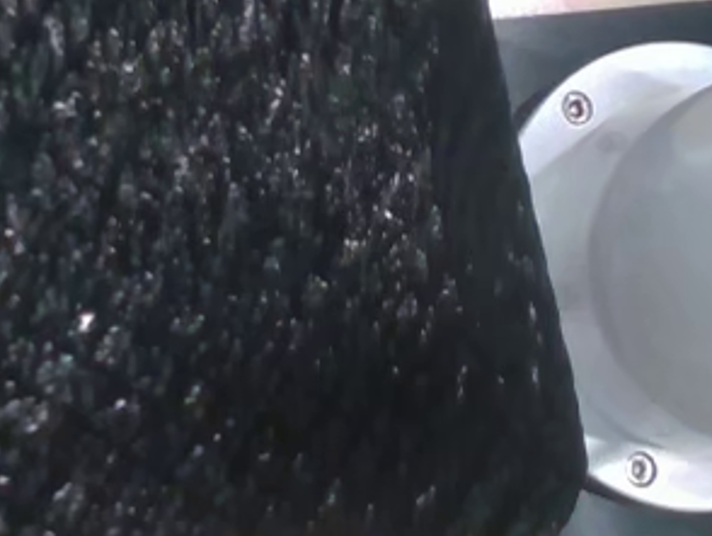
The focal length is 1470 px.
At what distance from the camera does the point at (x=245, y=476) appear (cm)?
25.9 centimetres
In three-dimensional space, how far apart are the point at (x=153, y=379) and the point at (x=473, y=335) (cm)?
6.3 centimetres
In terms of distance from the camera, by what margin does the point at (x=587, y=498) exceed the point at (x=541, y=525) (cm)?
10.7 centimetres
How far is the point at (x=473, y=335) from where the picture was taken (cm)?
28.0 centimetres
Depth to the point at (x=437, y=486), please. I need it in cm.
27.3 centimetres
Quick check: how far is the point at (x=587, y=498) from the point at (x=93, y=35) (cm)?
19.8 centimetres
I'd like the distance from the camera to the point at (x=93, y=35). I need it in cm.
25.9 centimetres
